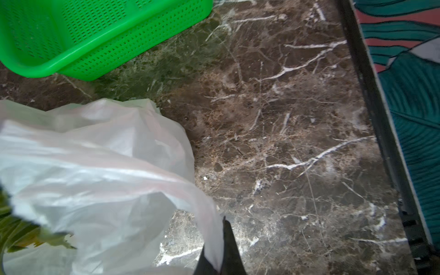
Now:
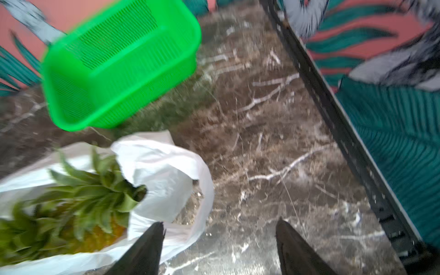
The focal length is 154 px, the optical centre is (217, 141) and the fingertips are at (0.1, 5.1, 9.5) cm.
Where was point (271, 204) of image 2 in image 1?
[289, 198]
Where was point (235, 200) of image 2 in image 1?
[248, 190]
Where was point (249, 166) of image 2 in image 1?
[269, 151]
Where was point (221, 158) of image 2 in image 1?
[236, 137]
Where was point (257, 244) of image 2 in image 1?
[268, 239]
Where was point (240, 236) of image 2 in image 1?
[249, 229]
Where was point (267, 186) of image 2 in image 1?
[287, 177]
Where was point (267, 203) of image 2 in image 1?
[284, 196]
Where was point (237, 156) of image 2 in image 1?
[256, 138]
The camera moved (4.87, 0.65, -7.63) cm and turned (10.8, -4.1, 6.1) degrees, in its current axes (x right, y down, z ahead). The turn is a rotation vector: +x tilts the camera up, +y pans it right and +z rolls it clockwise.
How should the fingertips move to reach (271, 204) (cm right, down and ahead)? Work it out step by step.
In image 1: (289, 198)
Lens distortion: small
Corrected for the turn = (289, 198) rotated by (-10.8, 4.1, -6.1) degrees = (319, 227)
Parallax in x = 319 - 271 = 48 px
Pixels from centre = 319 - 217 = 102 px
Depth = (focal length · move right - pixels from centre · move ahead) / parallax = (154 · 4.87 - 102 · (-7.63)) / 48 = (749.98 - (-778.26)) / 48 = 1528.24 / 48 = 31.8 cm
Right of the camera ≈ 11.1 cm
Down from the camera ≈ 12.2 cm
From the fingertips = (right, down, depth) - fingertips = (11.1, 12.2, 31.8) - (0.1, 5.1, 9.5) = (11.0, 7.1, 22.3) cm
Would closing now pinch that exact spot? no
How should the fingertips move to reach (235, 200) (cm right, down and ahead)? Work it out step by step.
In image 1: (248, 190)
Lens distortion: small
Corrected for the turn = (248, 190) rotated by (-10.8, 4.1, -6.1) degrees = (270, 221)
Parallax in x = 270 - 235 = 35 px
Pixels from centre = 270 - 217 = 53 px
Depth = (focal length · move right - pixels from centre · move ahead) / parallax = (154 · 4.87 - 53 · (-7.63)) / 35 = (749.98 - (-404.39)) / 35 = 1154.37 / 35 = 33.0 cm
Right of the camera ≈ 3.8 cm
Down from the camera ≈ 11.9 cm
From the fingertips = (right, down, depth) - fingertips = (3.8, 11.9, 33.0) - (0.1, 5.1, 9.5) = (3.7, 6.8, 23.5) cm
Would closing now pinch that exact spot? no
